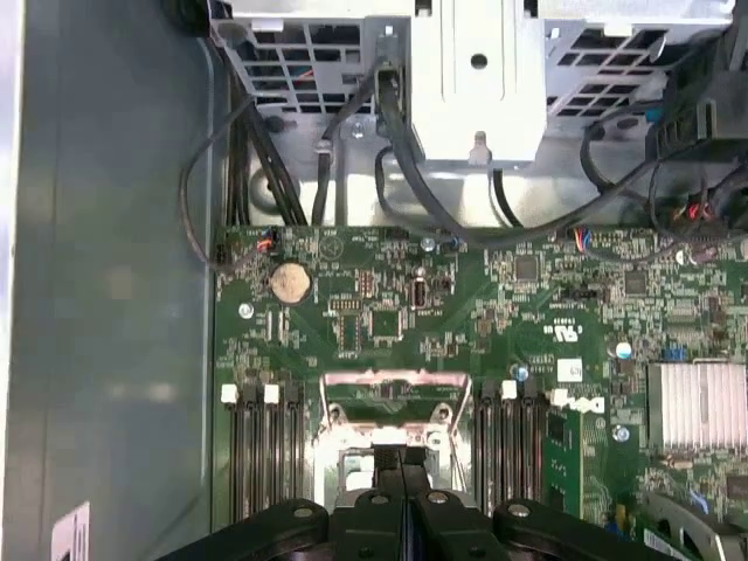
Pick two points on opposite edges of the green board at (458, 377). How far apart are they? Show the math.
Physical size: about 22.4 cm
Edge pixels: (214, 377), (645, 377)
Apparent size = 645 - 214 = 431 px
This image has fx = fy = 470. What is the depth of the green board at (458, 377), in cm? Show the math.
Distance = focal length * physical size / apparent size = 470 * 22.4 / 431 = 24.4 cm
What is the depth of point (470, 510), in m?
0.107
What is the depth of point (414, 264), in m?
0.242
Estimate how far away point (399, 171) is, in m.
0.259
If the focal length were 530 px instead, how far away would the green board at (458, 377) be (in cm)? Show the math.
Distance = focal length * physical size / apparent size = 530 * 22.4 / 431 = 27.5 cm
